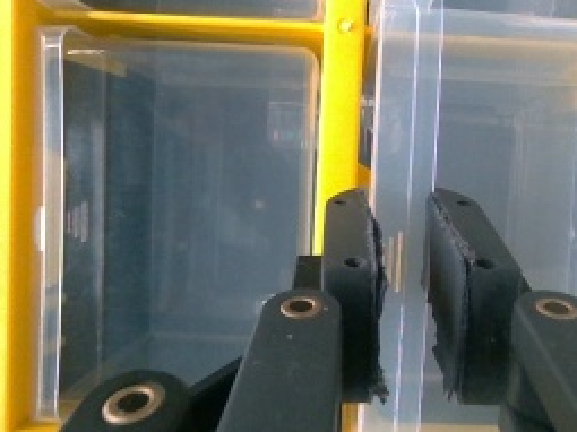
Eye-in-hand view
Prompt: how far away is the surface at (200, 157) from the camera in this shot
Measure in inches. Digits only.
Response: 6.3

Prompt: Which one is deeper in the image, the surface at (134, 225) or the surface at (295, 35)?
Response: surface at (134, 225)

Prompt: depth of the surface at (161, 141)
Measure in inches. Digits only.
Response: 6.3

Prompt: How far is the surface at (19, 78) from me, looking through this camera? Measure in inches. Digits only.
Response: 5.7

